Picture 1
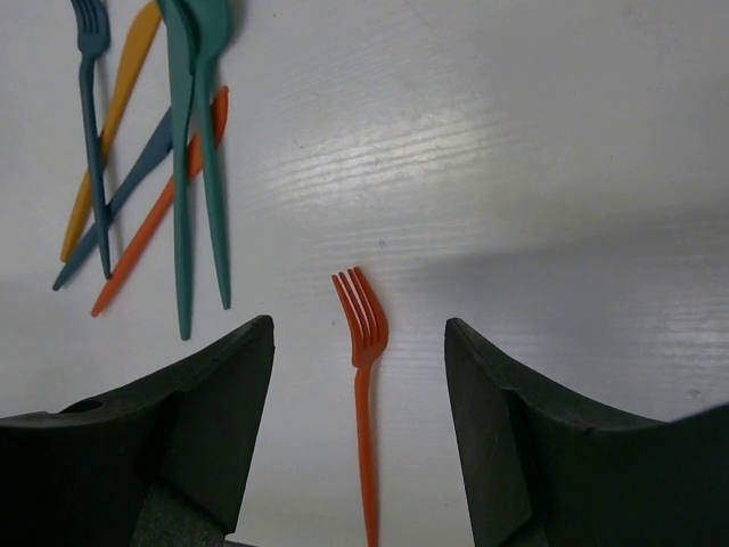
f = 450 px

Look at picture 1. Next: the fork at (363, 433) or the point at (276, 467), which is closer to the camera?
The fork at (363, 433) is nearer the lens.
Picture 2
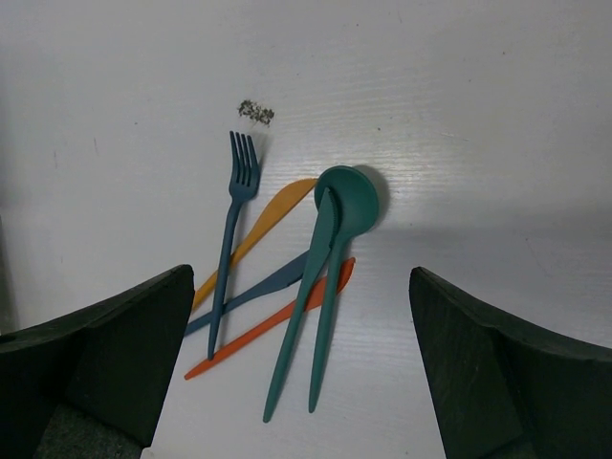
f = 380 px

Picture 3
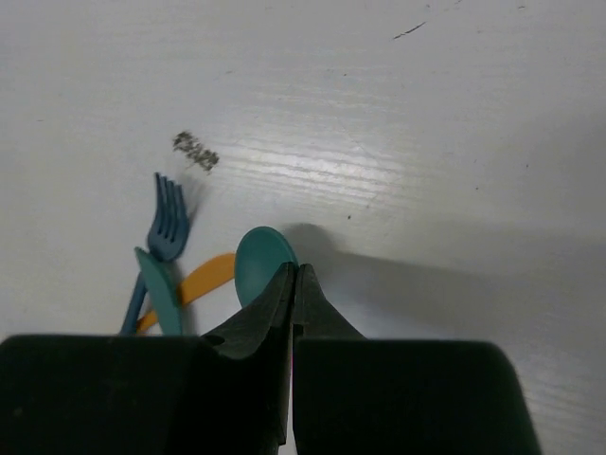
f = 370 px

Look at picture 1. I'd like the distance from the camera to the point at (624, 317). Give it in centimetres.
Somewhere near 17cm.
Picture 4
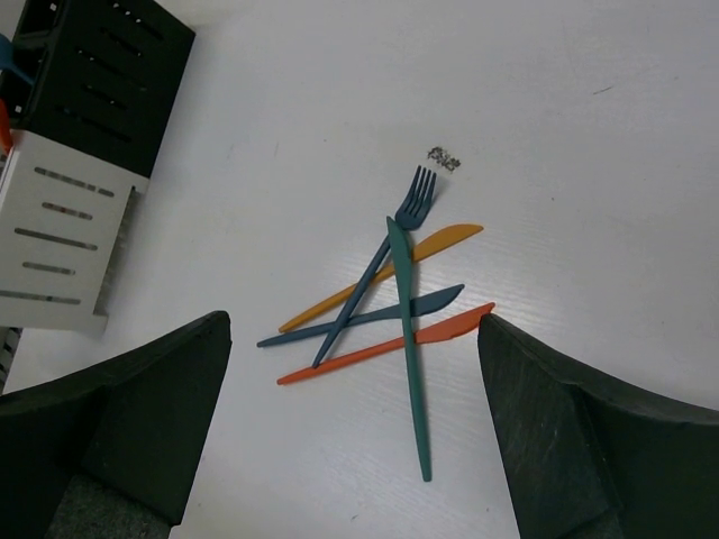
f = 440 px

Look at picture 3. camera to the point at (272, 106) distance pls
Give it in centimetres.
It's about 17cm away.
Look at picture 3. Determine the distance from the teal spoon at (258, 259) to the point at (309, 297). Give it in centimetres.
The distance is about 7cm.
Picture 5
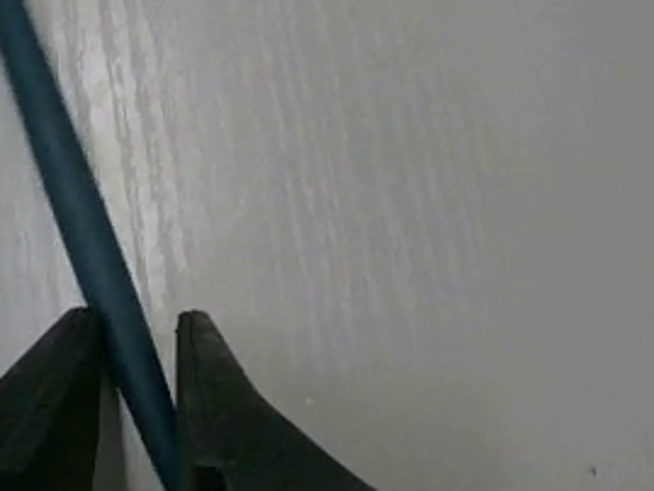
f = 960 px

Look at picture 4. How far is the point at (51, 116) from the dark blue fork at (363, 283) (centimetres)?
About 35cm apart.
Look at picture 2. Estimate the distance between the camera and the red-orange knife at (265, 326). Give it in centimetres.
It's roughly 27cm from the lens.
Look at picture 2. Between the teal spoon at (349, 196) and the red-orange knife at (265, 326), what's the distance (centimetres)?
Close to 12cm.
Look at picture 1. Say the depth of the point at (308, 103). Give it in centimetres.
The camera is 21cm from the point at (308, 103).
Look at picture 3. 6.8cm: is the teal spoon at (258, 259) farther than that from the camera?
Yes.
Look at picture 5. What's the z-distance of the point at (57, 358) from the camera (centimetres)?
About 11cm from the camera.
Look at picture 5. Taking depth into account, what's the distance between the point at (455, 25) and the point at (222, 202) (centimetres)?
Roughly 5cm in a straight line.
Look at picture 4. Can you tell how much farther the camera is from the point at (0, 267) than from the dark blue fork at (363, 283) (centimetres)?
8cm.
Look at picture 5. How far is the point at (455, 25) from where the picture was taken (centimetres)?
That's 16cm.
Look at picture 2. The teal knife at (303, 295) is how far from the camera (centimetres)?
Approximately 25cm.
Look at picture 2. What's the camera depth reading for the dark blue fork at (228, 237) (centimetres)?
The dark blue fork at (228, 237) sits about 27cm away.
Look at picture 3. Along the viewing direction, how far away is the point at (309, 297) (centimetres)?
About 10cm from the camera.
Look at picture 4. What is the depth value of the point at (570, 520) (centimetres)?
Depth: 8cm.
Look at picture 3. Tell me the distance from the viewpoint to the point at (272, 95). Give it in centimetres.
The depth is 17cm.
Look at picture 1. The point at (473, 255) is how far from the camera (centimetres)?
Approximately 19cm.
